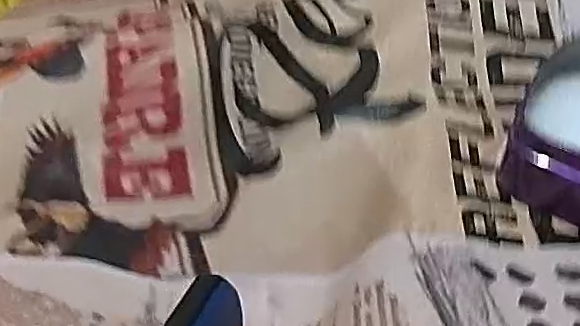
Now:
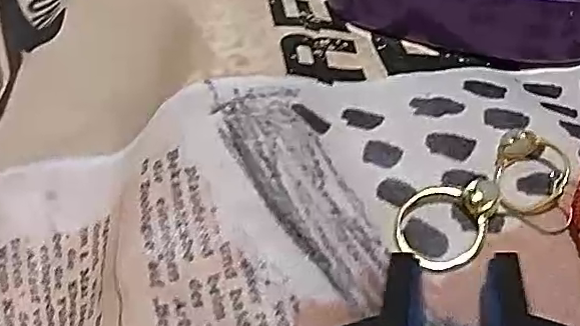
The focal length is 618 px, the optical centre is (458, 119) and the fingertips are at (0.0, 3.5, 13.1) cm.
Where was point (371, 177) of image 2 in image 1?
[523, 317]
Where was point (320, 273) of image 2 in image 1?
out of view
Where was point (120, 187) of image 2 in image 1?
[333, 302]
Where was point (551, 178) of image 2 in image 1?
out of view
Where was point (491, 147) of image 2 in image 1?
out of view
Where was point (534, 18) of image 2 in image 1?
out of view
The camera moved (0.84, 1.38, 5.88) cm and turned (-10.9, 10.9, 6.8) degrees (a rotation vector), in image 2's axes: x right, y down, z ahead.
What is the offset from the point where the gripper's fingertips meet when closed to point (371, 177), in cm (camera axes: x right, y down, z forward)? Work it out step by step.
Same point in image 1: (523, 317)
Lens distortion: too large to triangulate
Depth ≈ 13.9 cm
Right of the camera = (x − centre x) × depth ÷ focal length = (371 − 458) × 13.9 ÷ 618 = -2.0 cm
Down from the camera = (y − centre y) × depth ÷ focal length = (177 − 119) × 13.9 ÷ 618 = 1.3 cm
From the fingertips = (right, down, depth) − fingertips = (-2.0, 1.3, 13.9) − (0.0, 3.5, 13.1) = (-2.0, -2.2, 0.8) cm
Between the fingers? no
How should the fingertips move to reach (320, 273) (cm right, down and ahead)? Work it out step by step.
Same point in image 1: out of view, so can't triangulate
Depth ≈ 11.7 cm
Right of the camera = (x − centre x) × depth ÷ focal length = (320 − 458) × 11.7 ÷ 618 = -2.6 cm
Down from the camera = (y − centre y) × depth ÷ focal length = (273 − 119) × 11.7 ÷ 618 = 2.9 cm
From the fingertips = (right, down, depth) − fingertips = (-2.6, 2.9, 11.7) − (0.0, 3.5, 13.1) = (-2.6, -0.6, -1.4) cm
Between the fingers? maybe
